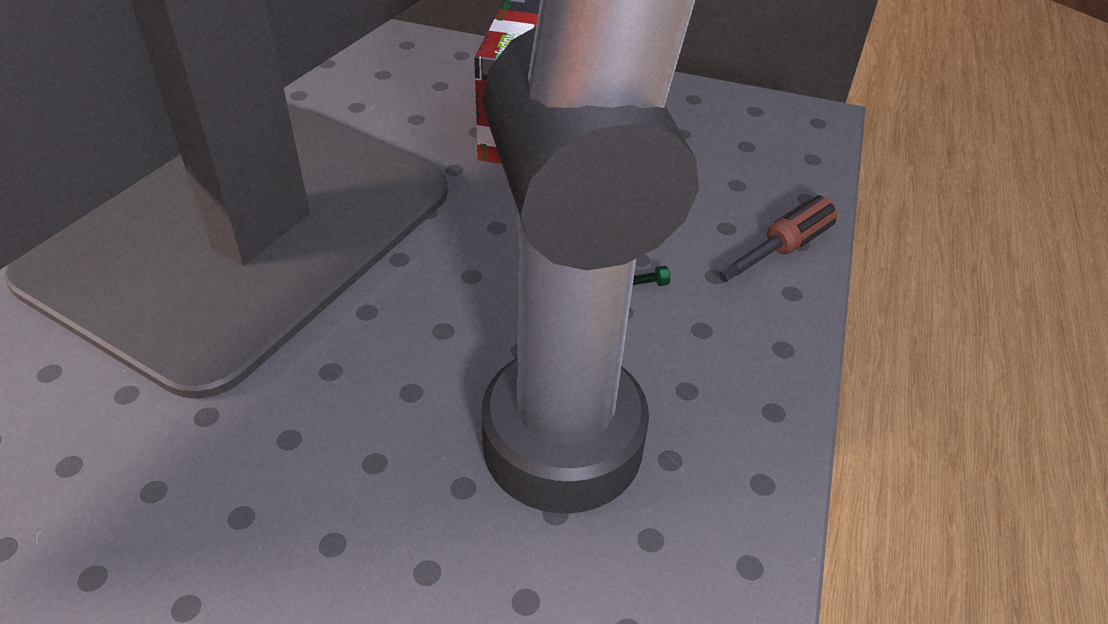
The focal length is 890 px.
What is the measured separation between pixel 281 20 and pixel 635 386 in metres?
0.28

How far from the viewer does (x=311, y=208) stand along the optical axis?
0.55m

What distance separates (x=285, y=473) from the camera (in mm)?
426

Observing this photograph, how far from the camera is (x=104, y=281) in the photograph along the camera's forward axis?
1.627 ft

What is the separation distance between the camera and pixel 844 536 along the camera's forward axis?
1.47m

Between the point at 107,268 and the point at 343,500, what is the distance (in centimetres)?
20.9

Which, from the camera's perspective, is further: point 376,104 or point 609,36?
point 376,104

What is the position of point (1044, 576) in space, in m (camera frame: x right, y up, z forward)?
(0.784, -0.422, 1.430)

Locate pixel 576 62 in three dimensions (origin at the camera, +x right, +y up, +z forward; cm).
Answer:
(0.7, 7.4, 26.7)

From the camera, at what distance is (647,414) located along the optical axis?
0.42 meters

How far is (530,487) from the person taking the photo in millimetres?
402

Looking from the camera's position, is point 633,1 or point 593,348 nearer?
point 633,1

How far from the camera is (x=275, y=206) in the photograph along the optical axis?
1.675 feet

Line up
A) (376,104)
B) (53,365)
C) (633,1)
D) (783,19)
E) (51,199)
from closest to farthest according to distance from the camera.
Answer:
(633,1) → (51,199) → (53,365) → (376,104) → (783,19)

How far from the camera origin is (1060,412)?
5.449 feet

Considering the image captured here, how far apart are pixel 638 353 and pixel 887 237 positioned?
65.49 inches

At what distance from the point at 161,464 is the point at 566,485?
196mm
